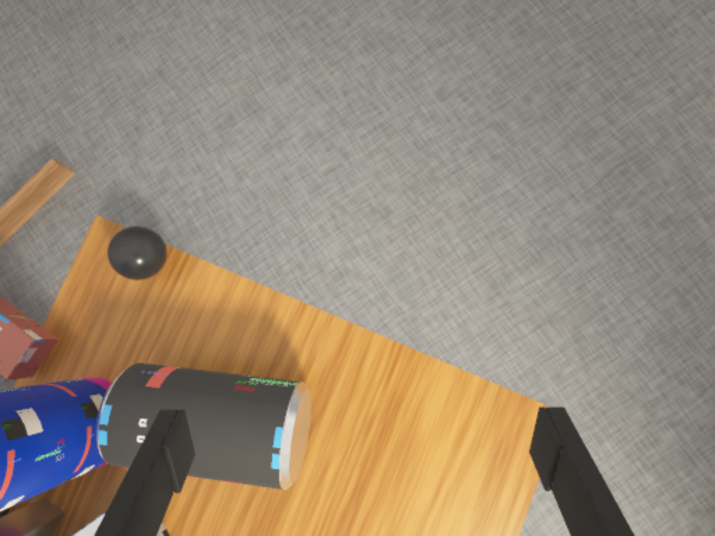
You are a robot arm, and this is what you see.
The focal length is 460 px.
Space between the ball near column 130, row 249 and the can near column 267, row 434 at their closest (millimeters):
60 millimetres
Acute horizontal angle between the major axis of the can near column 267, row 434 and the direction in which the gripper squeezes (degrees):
6°
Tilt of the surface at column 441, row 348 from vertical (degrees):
90°
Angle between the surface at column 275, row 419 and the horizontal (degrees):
25°
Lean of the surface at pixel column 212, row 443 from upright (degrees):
84°
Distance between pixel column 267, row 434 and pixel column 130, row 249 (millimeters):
161 millimetres
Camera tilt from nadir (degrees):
9°
